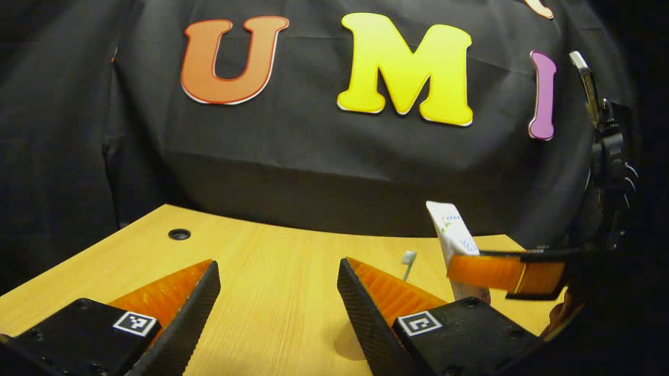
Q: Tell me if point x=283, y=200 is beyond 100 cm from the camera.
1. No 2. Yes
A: 1
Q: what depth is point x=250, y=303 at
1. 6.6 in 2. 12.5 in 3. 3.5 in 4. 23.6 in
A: 2
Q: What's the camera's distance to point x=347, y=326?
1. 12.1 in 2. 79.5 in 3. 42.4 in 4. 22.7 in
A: 1
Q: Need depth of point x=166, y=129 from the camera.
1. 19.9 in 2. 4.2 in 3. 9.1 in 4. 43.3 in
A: 1
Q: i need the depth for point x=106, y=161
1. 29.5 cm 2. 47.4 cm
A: 2
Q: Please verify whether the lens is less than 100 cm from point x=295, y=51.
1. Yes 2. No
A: 1
